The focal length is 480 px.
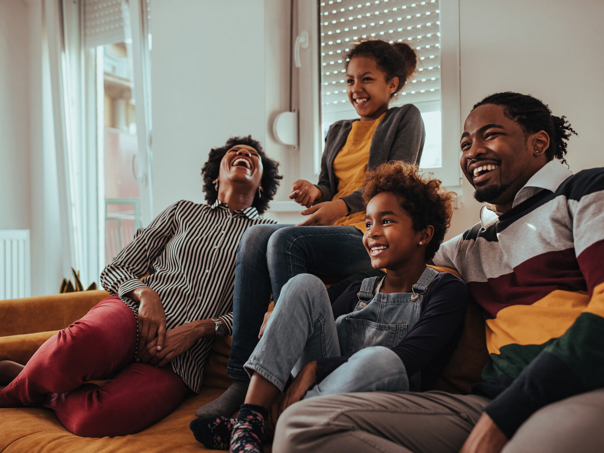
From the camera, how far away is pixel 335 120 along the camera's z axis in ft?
8.85

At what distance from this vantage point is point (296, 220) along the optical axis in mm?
2654

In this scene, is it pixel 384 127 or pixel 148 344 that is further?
pixel 384 127

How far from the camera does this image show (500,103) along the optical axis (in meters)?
1.28

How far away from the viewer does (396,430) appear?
913mm

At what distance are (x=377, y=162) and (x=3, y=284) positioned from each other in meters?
2.99

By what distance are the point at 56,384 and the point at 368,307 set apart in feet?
3.00

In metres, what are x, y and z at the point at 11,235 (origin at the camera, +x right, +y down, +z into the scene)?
(-2.11, 0.07, 3.57)

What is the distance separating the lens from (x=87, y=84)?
12.5ft

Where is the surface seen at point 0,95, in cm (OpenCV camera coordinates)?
(-223, -97, 362)

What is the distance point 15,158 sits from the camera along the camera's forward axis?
12.2ft

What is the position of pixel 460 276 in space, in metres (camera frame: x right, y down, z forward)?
(0.45, 0.14, 1.36)

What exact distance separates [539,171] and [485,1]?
1312mm

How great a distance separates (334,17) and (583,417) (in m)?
2.39

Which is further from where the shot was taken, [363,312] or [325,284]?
[325,284]

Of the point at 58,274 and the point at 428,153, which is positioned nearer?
the point at 428,153

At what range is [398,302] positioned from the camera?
4.19 ft

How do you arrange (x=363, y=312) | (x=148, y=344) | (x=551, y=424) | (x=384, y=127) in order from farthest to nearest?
(x=384, y=127)
(x=148, y=344)
(x=363, y=312)
(x=551, y=424)

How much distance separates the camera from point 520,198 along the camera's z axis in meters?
1.20

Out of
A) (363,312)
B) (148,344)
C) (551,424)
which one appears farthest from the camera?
(148,344)

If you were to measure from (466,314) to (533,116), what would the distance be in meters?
0.55

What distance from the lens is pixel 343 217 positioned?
71.8 inches

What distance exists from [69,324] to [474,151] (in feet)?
5.82
